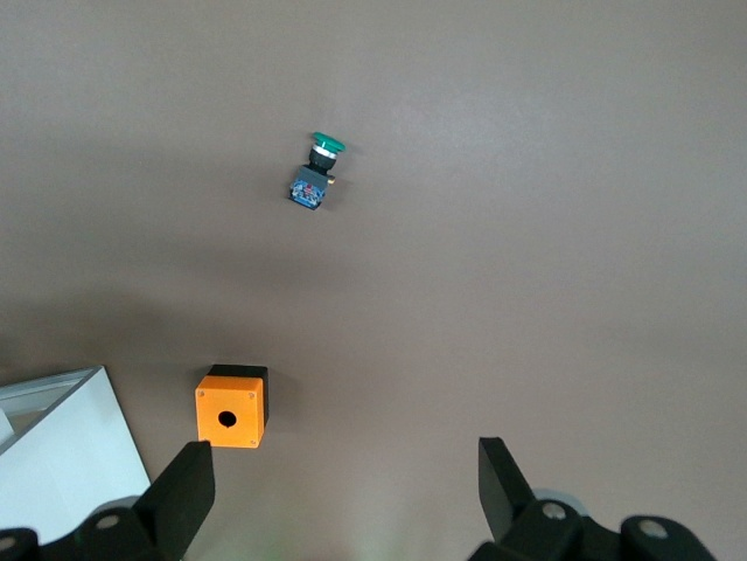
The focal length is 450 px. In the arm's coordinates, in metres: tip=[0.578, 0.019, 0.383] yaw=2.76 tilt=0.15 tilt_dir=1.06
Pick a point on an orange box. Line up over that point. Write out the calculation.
Orange box: at (231, 394)
Spot straight below the gripper: (369, 246)
Error right in the image: about -0.161 m
Error up in the image: about -0.163 m
Image right, in the arm's axes = (cos(yaw), sin(yaw)) = (cos(2.76), sin(2.76)) = (-0.928, 0.372)
Image up, in the arm's axes = (-sin(yaw), cos(yaw)) = (-0.372, -0.928)
Move = error right * image right + error up * image up = -0.161 * (-0.928, 0.372) + (-0.163) * (-0.372, -0.928) = (0.210, 0.091) m
Goal = tip + move = (0.578, 0.019) + (0.210, 0.091) = (0.788, 0.110) m
Distance to move = sqrt(0.210^2 + 0.091^2) = 0.229 m
Lined up to begin with (within 0.02 m)? 0.229 >= 0.02, so no
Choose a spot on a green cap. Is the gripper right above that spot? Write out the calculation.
Green cap: at (328, 143)
Spot straight below the gripper: (369, 246)
Error right in the image: about -0.042 m
Error up in the image: about 0.118 m
Image right, in the arm's axes = (cos(yaw), sin(yaw)) = (cos(2.76), sin(2.76)) = (-0.928, 0.372)
Image up, in the arm's axes = (-sin(yaw), cos(yaw)) = (-0.372, -0.928)
Move = error right * image right + error up * image up = -0.042 * (-0.928, 0.372) + 0.118 * (-0.372, -0.928) = (-0.005, -0.125) m
Goal = tip + move = (0.578, 0.019) + (-0.005, -0.125) = (0.573, -0.106) m
Distance to move = sqrt((-0.005)^2 + (-0.125)^2) = 0.125 m
Lined up (within 0.02 m)? 0.125 >= 0.02, so no
